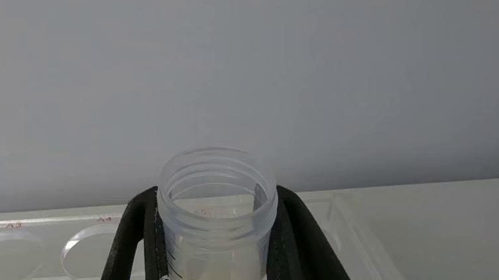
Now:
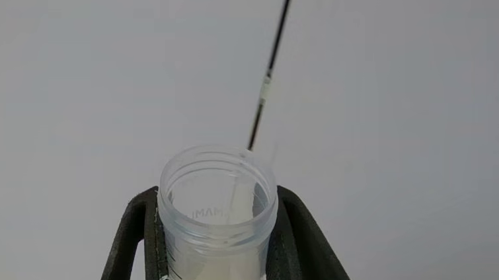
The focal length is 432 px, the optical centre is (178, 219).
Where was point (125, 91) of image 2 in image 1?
out of view
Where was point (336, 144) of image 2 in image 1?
out of view
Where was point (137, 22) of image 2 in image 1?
out of view
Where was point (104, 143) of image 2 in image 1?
out of view
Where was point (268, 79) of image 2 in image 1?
out of view
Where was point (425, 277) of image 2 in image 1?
out of view
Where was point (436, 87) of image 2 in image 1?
out of view
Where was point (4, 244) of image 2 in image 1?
out of view
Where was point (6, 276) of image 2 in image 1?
out of view
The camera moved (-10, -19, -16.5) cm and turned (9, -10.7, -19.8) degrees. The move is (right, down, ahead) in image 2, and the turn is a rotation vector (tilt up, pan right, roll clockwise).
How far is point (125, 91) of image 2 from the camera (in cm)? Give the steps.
In image 1: out of view, so can't triangulate
Estimated depth ≈ 33.3 cm
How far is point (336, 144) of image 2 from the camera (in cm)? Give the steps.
In image 1: out of view, so can't triangulate
Estimated depth ≈ 31.2 cm
